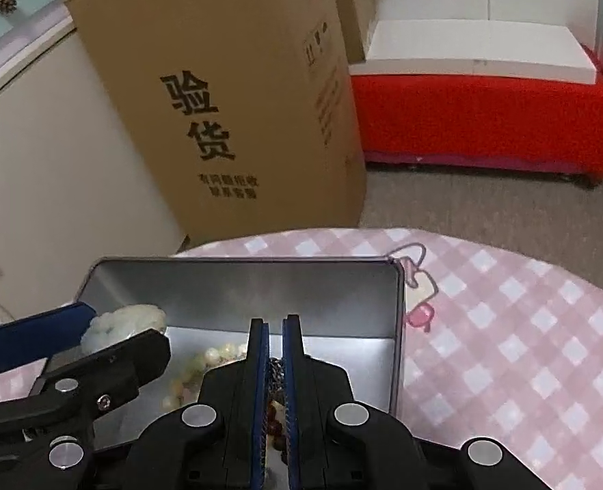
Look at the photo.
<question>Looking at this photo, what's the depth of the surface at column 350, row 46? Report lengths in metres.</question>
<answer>1.016 m</answer>
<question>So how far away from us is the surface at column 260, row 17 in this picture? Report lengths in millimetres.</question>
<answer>602 mm</answer>
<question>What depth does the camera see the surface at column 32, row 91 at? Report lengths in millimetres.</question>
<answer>649 mm</answer>
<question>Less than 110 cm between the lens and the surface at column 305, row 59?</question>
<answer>yes</answer>
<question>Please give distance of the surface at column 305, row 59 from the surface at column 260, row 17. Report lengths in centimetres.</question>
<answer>12.5 cm</answer>
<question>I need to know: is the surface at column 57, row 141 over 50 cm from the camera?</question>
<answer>yes</answer>
